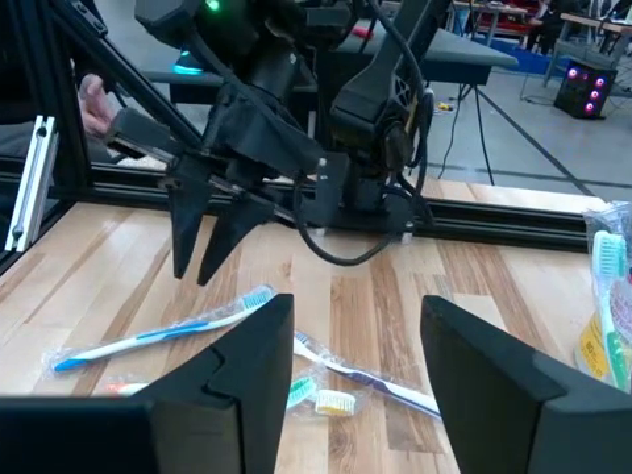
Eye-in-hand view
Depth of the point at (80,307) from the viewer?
38.6 cm
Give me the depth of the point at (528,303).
45.4 cm
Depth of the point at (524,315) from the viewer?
43.7 cm
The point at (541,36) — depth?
489.2 cm
